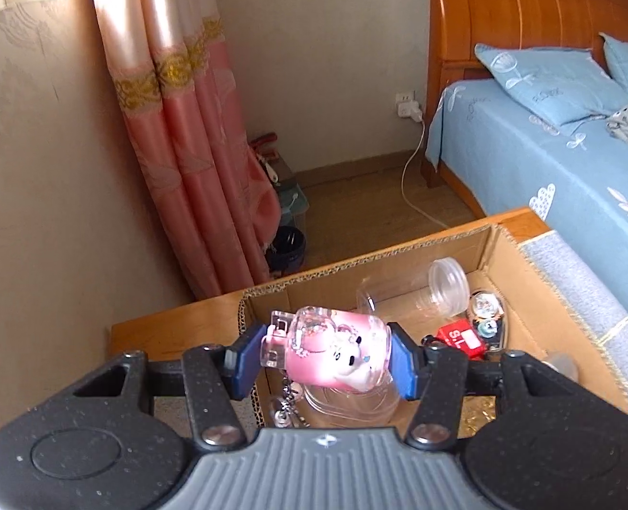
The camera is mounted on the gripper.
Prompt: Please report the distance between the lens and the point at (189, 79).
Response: 44.7 centimeters.

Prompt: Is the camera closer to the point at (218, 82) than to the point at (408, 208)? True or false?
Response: True.

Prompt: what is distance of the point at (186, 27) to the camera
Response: 44.3 centimeters.

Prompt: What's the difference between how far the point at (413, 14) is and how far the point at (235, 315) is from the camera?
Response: 67.9 centimeters.

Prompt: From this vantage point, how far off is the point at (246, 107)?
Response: 115.0 centimeters.

